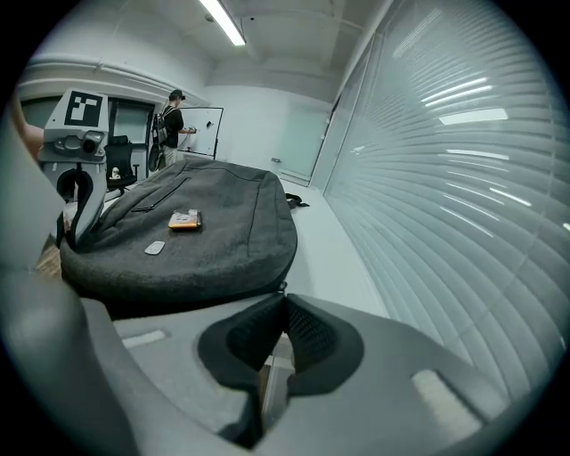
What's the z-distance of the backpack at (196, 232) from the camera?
~15.6 centimetres
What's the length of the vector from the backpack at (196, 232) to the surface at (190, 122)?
~332.5 centimetres
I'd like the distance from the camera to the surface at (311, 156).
~267.7 centimetres
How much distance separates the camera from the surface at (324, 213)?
~52.9 centimetres
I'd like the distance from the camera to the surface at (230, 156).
~287.9 centimetres
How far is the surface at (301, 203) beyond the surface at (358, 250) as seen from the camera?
~16.7 centimetres
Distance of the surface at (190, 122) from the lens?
~197.7 centimetres
